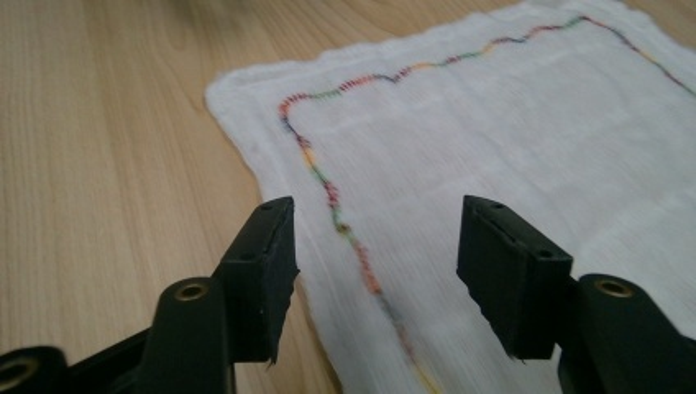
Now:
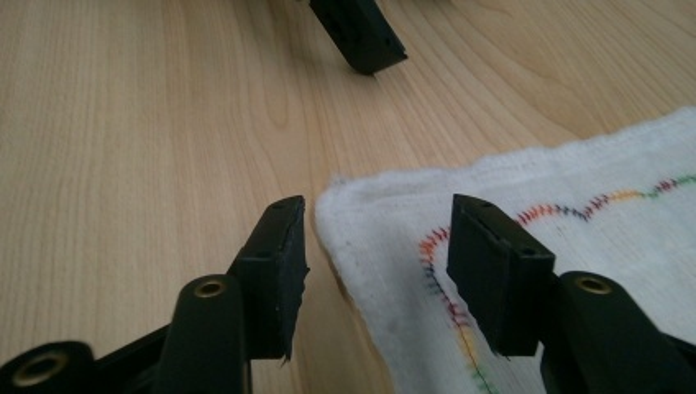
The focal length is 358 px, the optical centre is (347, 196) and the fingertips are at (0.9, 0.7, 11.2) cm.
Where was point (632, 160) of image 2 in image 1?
[432, 46]
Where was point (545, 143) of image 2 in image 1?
[372, 41]
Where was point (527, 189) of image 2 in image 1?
[355, 67]
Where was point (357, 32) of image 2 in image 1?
out of view
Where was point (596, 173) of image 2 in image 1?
[405, 55]
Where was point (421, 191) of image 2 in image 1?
[280, 76]
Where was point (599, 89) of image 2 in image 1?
[418, 6]
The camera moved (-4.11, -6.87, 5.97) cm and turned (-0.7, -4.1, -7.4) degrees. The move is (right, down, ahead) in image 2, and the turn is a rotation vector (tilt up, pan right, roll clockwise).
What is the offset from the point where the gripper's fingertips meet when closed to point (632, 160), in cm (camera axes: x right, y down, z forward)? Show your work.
Same point in image 1: (432, 46)
Lens distortion: small
Without the rotation = (432, 46) rotated by (0.7, 4.1, 7.4) degrees = (480, 52)
Shift in x = 480 - 632 = -152 px
Pixels from centre = 480 - 347 = 133 px
Depth = (focal length × move right - pixels from centre × move ahead) / shift = (358 × (-4.11) - 133 × 5.97) / (-152) = (-1471.38 - 794.01) / (-152) = -2265.39 / (-152) = 14.9 cm
Right of the camera = (x - centre x) × depth / focal length = (632 - 347) × 14.9 / 358 = 11.9 cm
Down from the camera = (y - centre y) × depth / focal length = (160 - 196) × 14.9 / 358 = -1.5 cm
Offset = (right, down, depth) - fingertips = (11.9, -1.5, 14.9) - (0.9, 0.7, 11.2) = (11.0, -2.2, 3.7) cm
Between the fingers? no
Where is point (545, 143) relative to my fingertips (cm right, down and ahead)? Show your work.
Same point in image 1: (372, 41)
Lens distortion: small
Without the rotation = (372, 41) rotated by (0.7, 4.1, 7.4) degrees = (418, 41)
Shift in x = 418 - 545 = -127 px
Pixels from centre = 418 - 347 = 71 px
Depth = (focal length × move right - pixels from centre × move ahead) / shift = (358 × (-4.11) - 71 × 5.97) / (-127) = (-1471.38 - 423.87) / (-127) = -1895.25 / (-127) = 14.9 cm
Right of the camera = (x - centre x) × depth / focal length = (545 - 347) × 14.9 / 358 = 8.2 cm
Down from the camera = (y - centre y) × depth / focal length = (143 - 196) × 14.9 / 358 = -2.2 cm
Offset = (right, down, depth) - fingertips = (8.2, -2.2, 14.9) - (0.9, 0.7, 11.2) = (7.3, -2.9, 3.7) cm
Between the fingers? no
